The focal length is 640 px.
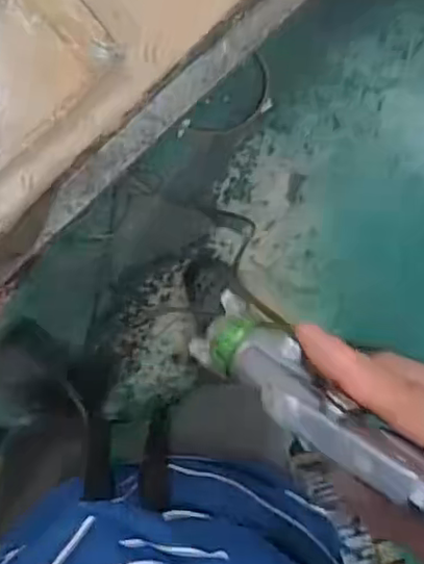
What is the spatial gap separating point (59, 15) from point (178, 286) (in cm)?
86.1

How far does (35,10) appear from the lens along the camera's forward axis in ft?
1.954

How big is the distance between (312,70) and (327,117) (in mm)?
109

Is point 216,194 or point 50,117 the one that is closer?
point 50,117

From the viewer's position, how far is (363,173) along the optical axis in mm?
1431

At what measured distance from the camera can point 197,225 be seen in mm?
1400

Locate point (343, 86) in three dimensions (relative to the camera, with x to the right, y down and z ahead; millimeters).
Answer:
(287, -428, 1383)

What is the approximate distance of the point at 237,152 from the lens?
4.551 feet

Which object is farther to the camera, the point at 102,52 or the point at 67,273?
the point at 67,273

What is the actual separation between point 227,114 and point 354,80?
0.289 m

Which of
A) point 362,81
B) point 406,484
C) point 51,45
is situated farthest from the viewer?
point 362,81

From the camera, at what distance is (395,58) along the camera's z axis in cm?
139.8

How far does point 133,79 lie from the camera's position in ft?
2.067

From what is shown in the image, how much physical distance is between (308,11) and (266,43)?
10.8 centimetres

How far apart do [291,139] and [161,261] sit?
15.37 inches

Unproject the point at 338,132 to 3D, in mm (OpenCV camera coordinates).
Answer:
(277, -332, 1409)

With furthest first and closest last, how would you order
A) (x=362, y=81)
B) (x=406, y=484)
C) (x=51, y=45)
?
(x=362, y=81), (x=51, y=45), (x=406, y=484)

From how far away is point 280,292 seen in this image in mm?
1435

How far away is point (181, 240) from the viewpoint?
1401mm

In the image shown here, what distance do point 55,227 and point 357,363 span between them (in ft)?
3.485

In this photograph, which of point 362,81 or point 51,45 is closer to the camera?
point 51,45

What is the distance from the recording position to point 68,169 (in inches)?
26.86

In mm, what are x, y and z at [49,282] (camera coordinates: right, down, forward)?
(-357, -1, 1402)
